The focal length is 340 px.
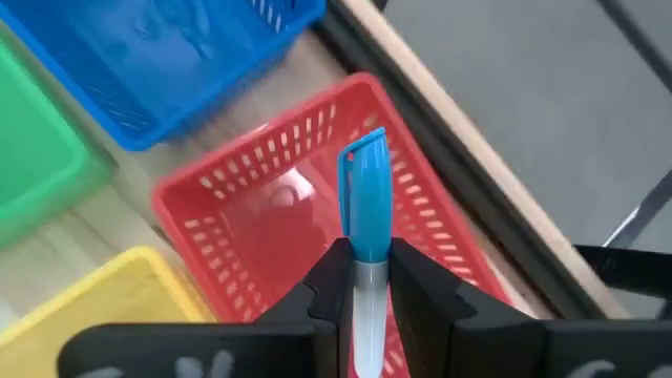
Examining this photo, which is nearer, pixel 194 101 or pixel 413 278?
pixel 413 278

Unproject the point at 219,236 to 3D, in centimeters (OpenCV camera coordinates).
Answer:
(-6.1, 2.4, 17.9)

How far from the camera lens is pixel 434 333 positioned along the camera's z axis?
0.067m

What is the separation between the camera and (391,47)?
21.7cm

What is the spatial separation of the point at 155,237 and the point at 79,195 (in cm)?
4.4

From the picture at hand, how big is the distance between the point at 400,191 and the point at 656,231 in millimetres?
1402

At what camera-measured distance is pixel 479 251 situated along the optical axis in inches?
6.24

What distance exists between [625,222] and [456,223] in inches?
53.61

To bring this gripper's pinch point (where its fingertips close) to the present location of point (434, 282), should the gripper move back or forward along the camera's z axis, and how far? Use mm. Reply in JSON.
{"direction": "back", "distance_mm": 35}

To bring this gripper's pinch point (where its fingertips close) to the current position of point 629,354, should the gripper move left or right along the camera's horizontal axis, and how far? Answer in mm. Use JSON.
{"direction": "right", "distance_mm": 21}

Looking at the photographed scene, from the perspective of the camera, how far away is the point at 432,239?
18.5cm

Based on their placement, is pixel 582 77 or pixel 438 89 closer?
pixel 438 89

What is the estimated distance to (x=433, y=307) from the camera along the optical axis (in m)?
0.067

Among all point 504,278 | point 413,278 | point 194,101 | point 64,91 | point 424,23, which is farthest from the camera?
point 424,23

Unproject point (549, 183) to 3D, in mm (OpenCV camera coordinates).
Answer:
(704, -25, 1120)

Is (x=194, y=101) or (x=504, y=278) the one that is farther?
(x=504, y=278)

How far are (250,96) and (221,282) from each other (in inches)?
4.40

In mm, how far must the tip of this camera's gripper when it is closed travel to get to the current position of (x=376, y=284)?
13

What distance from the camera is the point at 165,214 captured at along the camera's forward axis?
13.7 centimetres

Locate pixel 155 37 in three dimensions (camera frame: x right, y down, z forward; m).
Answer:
(-0.106, -0.090, 0.197)

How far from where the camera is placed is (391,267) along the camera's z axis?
0.096m

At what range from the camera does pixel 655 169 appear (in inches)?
46.74

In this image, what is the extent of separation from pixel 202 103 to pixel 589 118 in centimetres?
140.3

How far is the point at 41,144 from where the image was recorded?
183 mm

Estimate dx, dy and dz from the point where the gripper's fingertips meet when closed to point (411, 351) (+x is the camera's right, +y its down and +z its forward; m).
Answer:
(0.007, 0.020, -0.027)

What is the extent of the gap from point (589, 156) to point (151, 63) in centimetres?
136.3

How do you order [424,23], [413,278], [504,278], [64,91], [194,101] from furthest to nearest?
[424,23]
[504,278]
[64,91]
[194,101]
[413,278]
